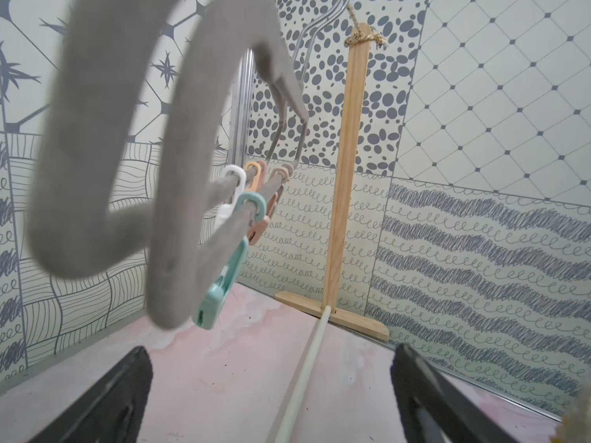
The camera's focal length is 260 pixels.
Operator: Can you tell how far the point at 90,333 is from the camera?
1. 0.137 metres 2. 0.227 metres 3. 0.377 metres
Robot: 3
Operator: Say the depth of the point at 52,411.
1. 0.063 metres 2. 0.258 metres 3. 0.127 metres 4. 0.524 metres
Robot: 2
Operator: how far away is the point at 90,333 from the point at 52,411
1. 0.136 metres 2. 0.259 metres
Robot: 1
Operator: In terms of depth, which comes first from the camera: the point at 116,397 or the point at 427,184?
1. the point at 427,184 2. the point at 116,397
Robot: 2
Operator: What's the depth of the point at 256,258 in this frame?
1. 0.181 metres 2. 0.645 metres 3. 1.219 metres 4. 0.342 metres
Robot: 2
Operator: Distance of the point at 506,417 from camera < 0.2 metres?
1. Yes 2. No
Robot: 2
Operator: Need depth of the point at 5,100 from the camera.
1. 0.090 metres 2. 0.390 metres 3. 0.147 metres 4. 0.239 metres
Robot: 4
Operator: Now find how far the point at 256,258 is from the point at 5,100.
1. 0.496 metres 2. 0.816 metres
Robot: 1
